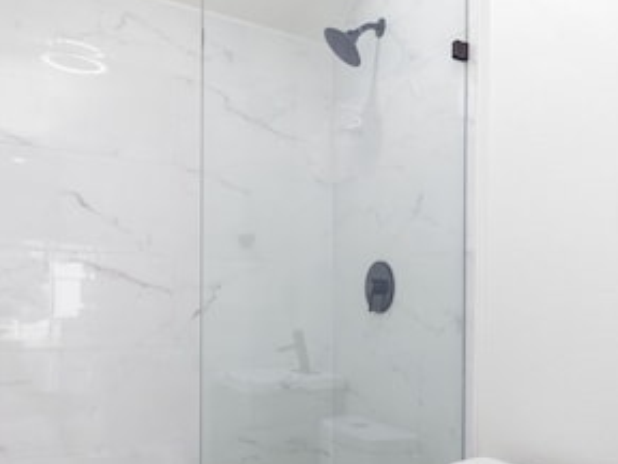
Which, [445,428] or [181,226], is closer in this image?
[445,428]

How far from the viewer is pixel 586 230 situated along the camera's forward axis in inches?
52.6

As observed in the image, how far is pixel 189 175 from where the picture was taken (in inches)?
90.2

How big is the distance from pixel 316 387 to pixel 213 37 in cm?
88

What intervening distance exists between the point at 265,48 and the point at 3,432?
4.49ft

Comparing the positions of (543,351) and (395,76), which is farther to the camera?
(395,76)

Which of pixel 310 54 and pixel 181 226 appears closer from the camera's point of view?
pixel 310 54

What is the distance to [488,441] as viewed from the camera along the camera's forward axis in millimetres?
1590

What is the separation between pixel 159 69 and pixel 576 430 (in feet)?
5.73

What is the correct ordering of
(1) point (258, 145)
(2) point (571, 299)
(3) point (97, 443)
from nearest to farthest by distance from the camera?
1. (2) point (571, 299)
2. (1) point (258, 145)
3. (3) point (97, 443)

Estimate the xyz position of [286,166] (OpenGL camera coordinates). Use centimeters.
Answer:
(-5, 15, -162)

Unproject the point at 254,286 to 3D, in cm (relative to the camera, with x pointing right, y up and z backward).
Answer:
(-13, -14, -156)

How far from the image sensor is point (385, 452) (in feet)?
5.44

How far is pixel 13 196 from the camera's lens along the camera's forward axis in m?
2.06

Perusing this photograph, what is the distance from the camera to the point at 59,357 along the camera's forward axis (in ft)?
6.72

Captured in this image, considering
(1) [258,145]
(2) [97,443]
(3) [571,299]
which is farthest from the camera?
(2) [97,443]

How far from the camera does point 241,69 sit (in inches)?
62.8

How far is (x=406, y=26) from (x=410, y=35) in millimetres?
25

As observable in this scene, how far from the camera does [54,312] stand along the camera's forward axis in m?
2.06

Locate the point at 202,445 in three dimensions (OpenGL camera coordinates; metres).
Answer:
(-0.26, -0.52, -1.53)

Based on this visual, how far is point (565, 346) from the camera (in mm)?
1359

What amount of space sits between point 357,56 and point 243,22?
299 millimetres

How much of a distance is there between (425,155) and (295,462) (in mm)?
891
